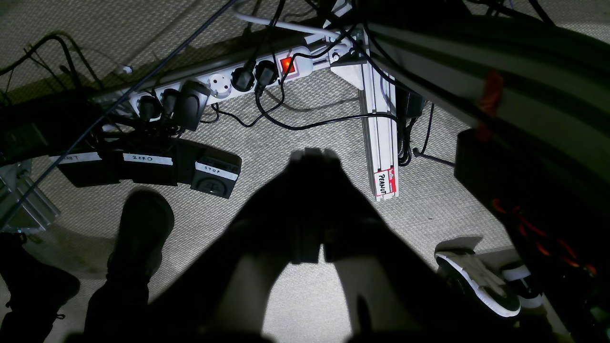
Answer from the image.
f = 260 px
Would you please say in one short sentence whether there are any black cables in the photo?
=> Yes, there are several black cables in the photo.
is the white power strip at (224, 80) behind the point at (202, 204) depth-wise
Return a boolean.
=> False
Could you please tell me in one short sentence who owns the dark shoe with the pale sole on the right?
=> I can't tell from the photo who owns that shoe.
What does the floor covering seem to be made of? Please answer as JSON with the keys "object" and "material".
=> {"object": "floor covering", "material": "carpet-like textile"}
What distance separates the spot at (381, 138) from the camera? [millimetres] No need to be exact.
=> About 501 millimeters.
